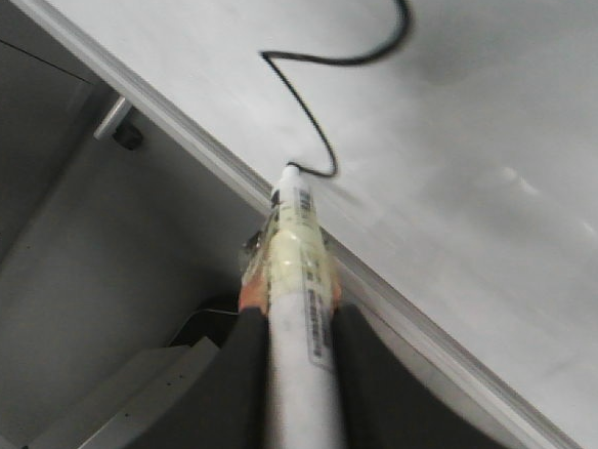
Tell me how far it is between the surface at 235,447 and the surface at 365,392. Report lengths in m. Answer in JSON.
=> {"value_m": 0.023}
Tell me how far it is between the surface at 309,441 and the surface at 344,161. Report lengths in m. Answer in JSON.
=> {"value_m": 0.100}
Tell me how far it is between the surface at 552,276 and the surface at 190,429. Report lengths in m. Answer in JSON.
=> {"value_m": 0.104}
Is the surface at 235,447 more distant from the camera than 0.04 metres? Answer in JSON.
=> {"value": true}
how far away is the surface at 318,35 from the camera in this shot
Report lengths in m. Answer in JSON.
=> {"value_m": 0.136}
What's the z-distance of the surface at 190,429 from the camera in m? Answer in JSON.
=> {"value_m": 0.070}
Which is the far one, the surface at 552,276 or the surface at 309,441? Answer in JSON.
=> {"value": "surface at 552,276"}
Depth of the surface at 365,392 from the viewer in m? Answer in JSON.
=> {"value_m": 0.080}
